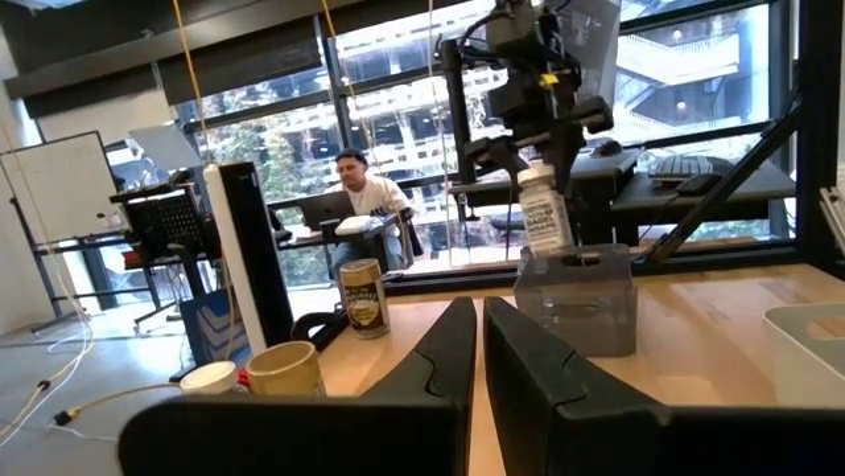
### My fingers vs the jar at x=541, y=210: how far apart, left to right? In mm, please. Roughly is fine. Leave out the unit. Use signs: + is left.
-125

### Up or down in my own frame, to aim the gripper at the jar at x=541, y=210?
down

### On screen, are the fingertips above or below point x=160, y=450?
above

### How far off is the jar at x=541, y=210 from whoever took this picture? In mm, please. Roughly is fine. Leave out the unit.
505

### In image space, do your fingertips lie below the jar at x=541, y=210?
yes

